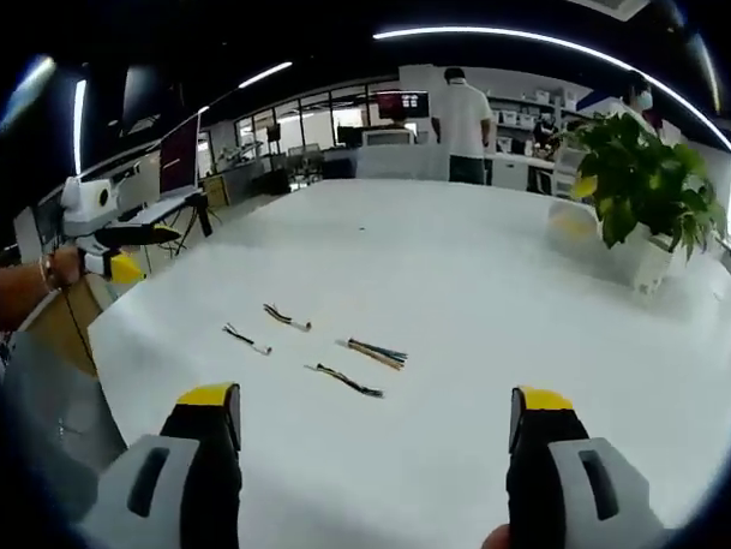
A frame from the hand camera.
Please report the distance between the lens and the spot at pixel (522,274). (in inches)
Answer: 14.3 inches
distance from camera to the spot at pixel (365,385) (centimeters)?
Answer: 23.1 centimeters
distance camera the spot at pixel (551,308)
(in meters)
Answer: 0.285 meters
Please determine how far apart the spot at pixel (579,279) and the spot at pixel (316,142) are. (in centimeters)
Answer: 629.3 centimeters
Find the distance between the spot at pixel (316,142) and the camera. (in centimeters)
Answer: 550.1 centimeters
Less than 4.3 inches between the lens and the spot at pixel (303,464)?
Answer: no
